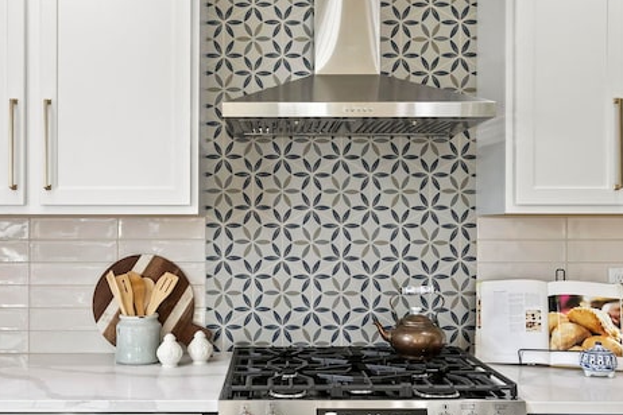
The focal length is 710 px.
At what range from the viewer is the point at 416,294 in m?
2.46

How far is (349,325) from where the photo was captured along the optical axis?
2499mm

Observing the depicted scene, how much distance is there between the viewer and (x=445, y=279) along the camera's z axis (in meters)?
2.53

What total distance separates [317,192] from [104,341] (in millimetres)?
913

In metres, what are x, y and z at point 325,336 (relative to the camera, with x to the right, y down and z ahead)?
(0.05, 0.45, 2.49)

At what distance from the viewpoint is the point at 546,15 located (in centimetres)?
220

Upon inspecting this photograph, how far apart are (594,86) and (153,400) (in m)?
1.57

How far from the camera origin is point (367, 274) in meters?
2.51

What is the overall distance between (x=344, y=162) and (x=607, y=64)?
870 millimetres

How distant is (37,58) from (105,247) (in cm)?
69

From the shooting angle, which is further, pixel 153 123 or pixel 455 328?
pixel 455 328

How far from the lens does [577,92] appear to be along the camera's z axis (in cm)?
220

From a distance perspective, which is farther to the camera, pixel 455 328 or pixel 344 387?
pixel 455 328

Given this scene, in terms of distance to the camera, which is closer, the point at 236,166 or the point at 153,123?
the point at 153,123

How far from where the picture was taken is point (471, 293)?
8.31ft

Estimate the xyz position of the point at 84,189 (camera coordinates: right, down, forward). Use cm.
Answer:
(-68, -5, 209)

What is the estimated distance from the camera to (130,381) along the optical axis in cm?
198

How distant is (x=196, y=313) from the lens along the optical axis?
2461 millimetres

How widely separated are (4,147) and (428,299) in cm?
148

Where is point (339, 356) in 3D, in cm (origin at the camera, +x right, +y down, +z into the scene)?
(9, 49, 234)

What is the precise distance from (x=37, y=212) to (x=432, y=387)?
125 centimetres
